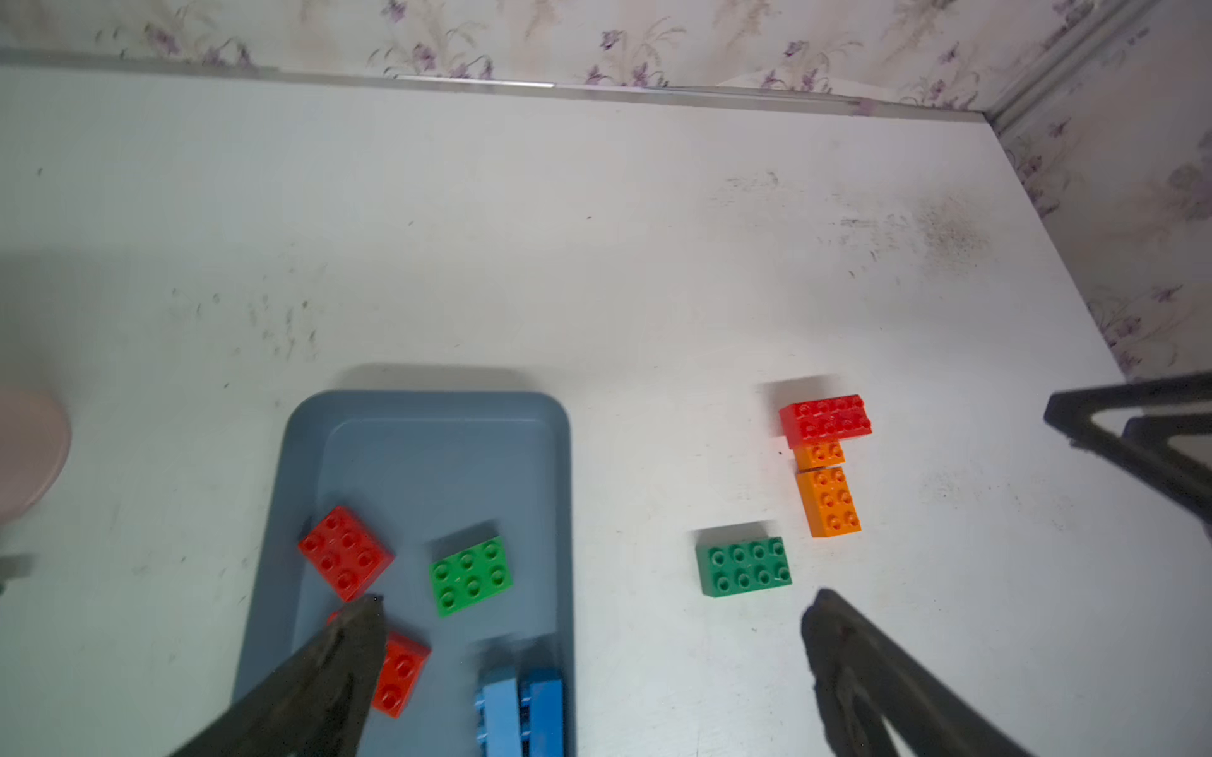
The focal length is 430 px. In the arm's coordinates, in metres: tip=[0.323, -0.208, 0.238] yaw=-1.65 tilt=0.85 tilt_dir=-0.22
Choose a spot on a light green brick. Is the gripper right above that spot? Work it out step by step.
Light green brick: at (472, 575)
Going straight down, the gripper lands at: (550, 569)
Offset right in the picture: about -0.051 m
Offset up in the picture: about -0.002 m
Picture right, in the arm's axes = (cos(yaw), sin(yaw)) = (cos(-1.65), sin(-1.65)) = (-0.079, -0.997)
Picture up, in the arm's axes = (-sin(yaw), cos(yaw)) = (0.997, -0.079)
Move = offset right * picture right + offset up * picture up = -0.051 * (-0.079, -0.997) + (-0.002) * (0.997, -0.079) = (0.002, 0.051) m
New position = tip + move = (0.323, -0.208) + (0.002, 0.051) = (0.325, -0.157) m
Distance to move = sqrt(0.002^2 + 0.051^2) = 0.051 m
Lined up (within 0.02 m)? 0.051 >= 0.02, so no
